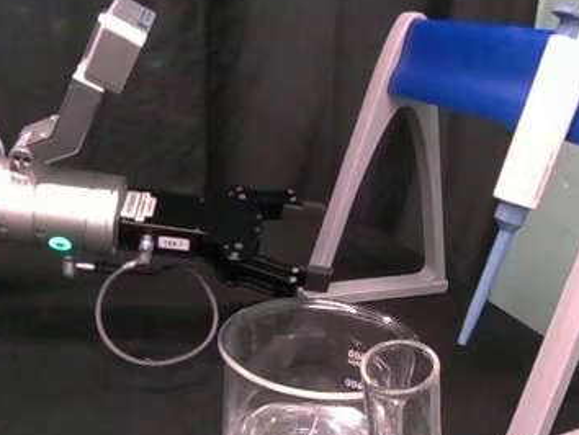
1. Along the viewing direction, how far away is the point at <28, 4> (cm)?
79.7 cm
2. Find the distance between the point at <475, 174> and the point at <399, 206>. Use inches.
5.2 in
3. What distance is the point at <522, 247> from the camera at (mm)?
1025 mm
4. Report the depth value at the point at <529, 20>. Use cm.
94.7 cm
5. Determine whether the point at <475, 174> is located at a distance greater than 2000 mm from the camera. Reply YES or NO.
NO
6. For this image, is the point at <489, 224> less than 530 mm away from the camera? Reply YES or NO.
NO
